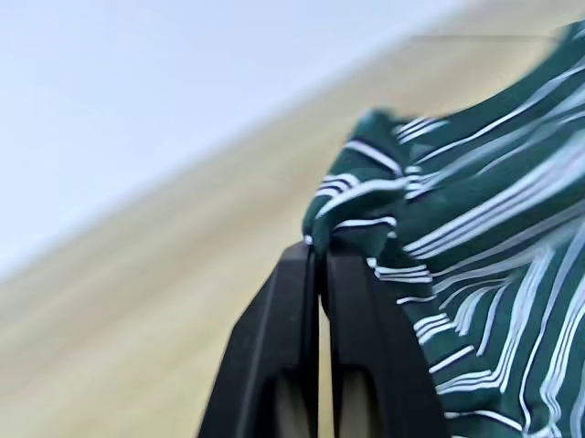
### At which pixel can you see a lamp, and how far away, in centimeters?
I'd need a view that shows the lamp, and this one doesn't.

### How far from the camera would you say the pale bluish-white backdrop at [138, 82] is, in centimeters?
48.5 cm.

### Not the pixel distance, the real one: how far is the surface at [122, 157] from the surface at [271, 15], in centimeters?
39.3 cm.

### Camera distance of the surface at [300, 69], in centimeters?
59.1 cm.

